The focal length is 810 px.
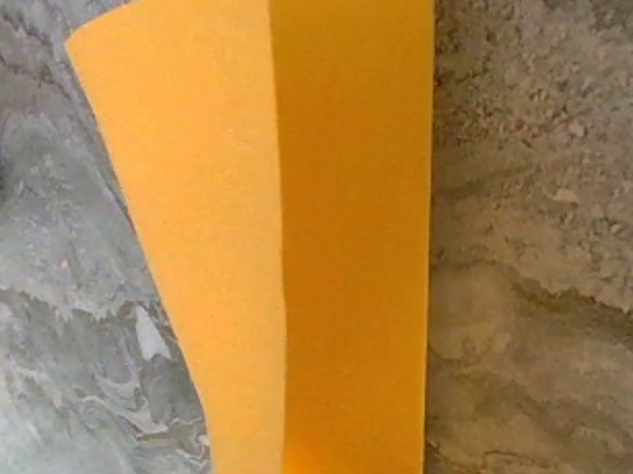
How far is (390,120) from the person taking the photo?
12.2cm

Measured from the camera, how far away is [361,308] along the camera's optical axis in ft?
0.441

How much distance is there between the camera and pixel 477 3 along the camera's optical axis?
0.114 metres

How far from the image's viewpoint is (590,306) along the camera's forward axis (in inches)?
4.44

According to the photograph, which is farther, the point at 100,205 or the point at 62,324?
the point at 62,324

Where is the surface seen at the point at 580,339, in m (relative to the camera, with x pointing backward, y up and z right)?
(-0.116, -0.014, 0.037)

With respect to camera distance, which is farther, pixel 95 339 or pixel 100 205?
pixel 95 339

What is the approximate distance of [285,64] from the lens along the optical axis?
0.405 feet

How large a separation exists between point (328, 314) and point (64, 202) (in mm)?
166

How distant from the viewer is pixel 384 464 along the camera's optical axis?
0.145 m

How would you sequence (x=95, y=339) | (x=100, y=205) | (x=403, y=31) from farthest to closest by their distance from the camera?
1. (x=95, y=339)
2. (x=100, y=205)
3. (x=403, y=31)

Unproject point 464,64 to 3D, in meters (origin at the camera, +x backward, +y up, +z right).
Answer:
(-0.119, 0.025, 0.021)

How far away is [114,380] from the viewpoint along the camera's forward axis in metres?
0.283

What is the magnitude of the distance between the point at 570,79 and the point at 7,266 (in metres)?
0.312

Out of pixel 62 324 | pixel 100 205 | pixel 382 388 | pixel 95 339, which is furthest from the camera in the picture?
pixel 62 324

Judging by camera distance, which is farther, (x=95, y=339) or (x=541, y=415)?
(x=95, y=339)

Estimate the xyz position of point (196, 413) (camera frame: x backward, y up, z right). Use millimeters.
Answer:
(-231, -51, -35)

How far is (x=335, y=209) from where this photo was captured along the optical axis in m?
0.129

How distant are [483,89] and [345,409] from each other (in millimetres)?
59

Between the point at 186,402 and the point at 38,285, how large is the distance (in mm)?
123

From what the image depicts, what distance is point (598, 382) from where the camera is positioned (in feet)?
0.377

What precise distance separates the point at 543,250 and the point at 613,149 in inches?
0.75

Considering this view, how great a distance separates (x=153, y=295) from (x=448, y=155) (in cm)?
13.0
